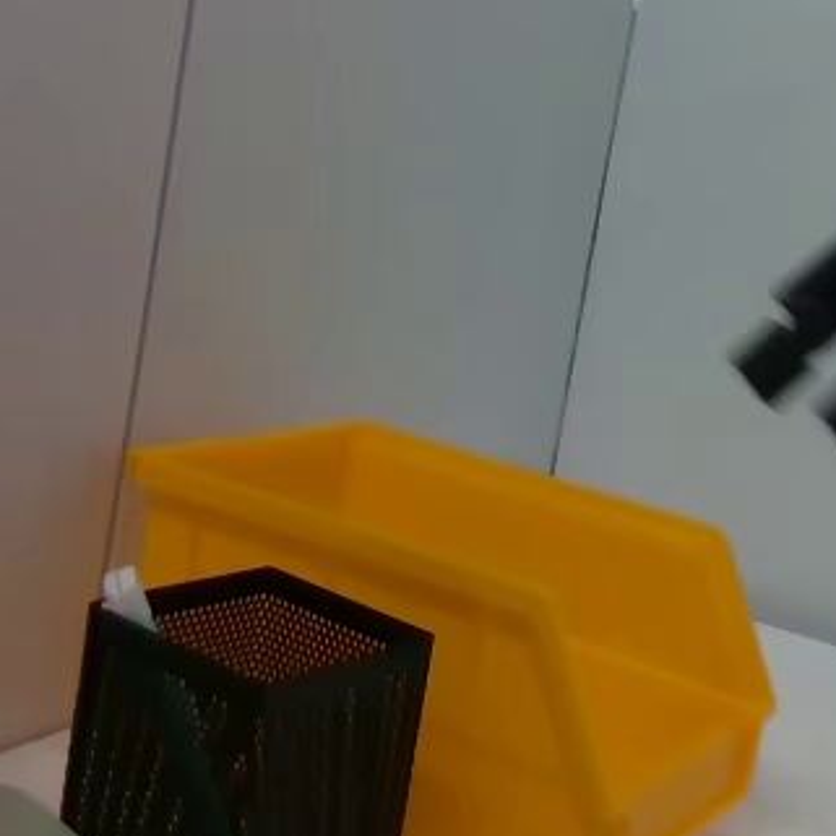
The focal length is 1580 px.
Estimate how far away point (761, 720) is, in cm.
60.2
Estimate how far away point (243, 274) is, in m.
0.666
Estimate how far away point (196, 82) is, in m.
0.616
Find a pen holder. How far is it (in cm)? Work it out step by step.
Position in the image: (243, 738)
Edge pixels: (77, 713), (412, 763)
Apparent size = √((412 - 77)² + (763 - 713)²) = 339 px
Actual size ≈ 9.5 cm
Distance = focal length · actual size / apparent size = 1580 · 9.5 / 339 = 44.3 cm
